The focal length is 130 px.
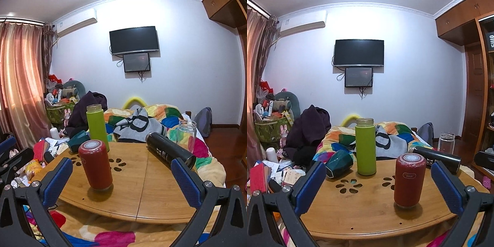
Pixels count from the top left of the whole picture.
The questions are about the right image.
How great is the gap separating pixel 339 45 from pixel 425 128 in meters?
1.851

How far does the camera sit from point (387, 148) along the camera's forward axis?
26.58 inches

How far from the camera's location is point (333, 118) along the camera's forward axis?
74.90 inches

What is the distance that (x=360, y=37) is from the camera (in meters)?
1.637

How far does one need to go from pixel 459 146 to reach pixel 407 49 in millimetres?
1995

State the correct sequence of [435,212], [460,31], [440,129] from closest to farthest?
[435,212] < [460,31] < [440,129]

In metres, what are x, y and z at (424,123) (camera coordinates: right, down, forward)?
(0.950, 0.001, 2.084)

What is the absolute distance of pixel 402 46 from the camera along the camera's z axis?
5.682 ft

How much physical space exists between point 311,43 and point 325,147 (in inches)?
69.07

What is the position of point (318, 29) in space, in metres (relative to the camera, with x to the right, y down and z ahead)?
(-0.868, -1.521, 1.515)

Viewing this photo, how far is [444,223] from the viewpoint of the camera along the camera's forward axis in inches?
6.81

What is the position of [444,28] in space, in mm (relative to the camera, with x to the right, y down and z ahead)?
(1255, -1699, 1448)

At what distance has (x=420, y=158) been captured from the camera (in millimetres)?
222

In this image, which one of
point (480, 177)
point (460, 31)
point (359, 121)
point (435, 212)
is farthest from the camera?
point (460, 31)

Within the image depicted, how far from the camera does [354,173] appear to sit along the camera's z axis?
0.400 m

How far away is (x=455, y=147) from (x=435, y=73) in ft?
4.621

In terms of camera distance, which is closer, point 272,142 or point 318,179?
point 318,179

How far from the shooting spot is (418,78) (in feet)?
6.190

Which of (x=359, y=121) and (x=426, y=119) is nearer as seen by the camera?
(x=359, y=121)

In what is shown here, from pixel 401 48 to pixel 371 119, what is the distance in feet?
6.164

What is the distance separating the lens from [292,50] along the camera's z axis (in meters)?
1.540

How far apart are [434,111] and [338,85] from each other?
1.675m

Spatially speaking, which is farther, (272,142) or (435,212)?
(272,142)
